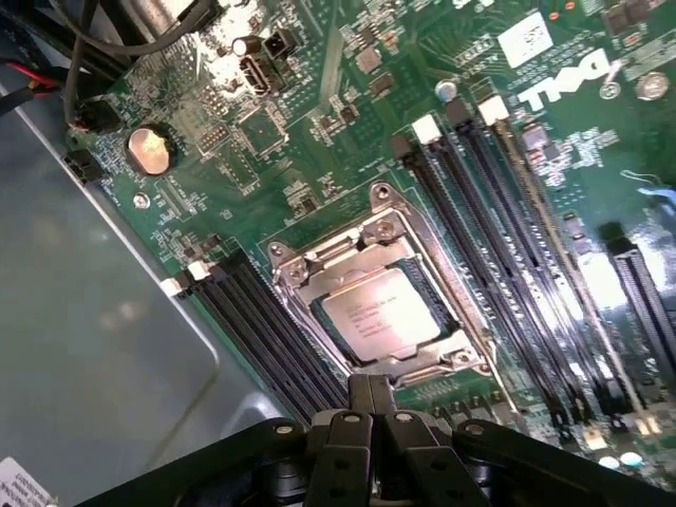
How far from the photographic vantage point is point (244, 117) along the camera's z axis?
0.169 m

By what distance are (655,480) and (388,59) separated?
9.05 inches

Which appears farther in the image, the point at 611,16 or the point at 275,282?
the point at 275,282

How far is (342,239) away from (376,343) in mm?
53

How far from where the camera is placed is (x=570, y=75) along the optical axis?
0.135m

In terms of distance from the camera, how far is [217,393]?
0.215 metres

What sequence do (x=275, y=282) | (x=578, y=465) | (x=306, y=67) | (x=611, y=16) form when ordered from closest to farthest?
(x=578, y=465)
(x=611, y=16)
(x=306, y=67)
(x=275, y=282)

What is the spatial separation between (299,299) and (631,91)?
0.150 metres

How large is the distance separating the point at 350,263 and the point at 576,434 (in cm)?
12.5

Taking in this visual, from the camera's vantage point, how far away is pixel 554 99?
139 mm

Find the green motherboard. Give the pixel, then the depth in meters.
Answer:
(317, 136), 0.165 meters

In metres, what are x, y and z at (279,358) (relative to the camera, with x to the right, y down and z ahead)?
(-0.031, 0.053, 0.220)

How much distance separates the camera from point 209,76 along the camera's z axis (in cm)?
16.5

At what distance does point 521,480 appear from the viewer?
0.086m

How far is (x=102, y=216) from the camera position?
0.201 metres

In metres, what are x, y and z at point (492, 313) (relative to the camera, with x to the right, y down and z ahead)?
(0.067, 0.024, 0.178)

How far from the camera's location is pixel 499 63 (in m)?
0.139

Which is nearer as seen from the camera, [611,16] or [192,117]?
[611,16]

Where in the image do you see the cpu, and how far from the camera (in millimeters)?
(372, 313), 186 millimeters
